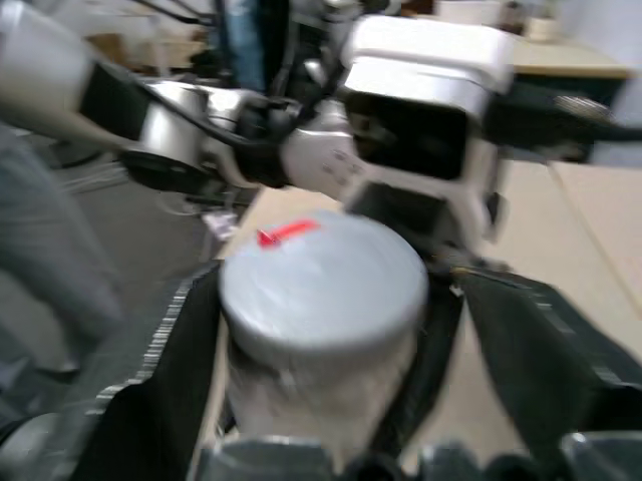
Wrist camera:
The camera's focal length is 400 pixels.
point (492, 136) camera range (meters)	0.114
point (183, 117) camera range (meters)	0.249
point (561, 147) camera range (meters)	0.105
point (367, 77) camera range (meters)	0.111
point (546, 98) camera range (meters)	0.105
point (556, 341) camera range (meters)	0.066
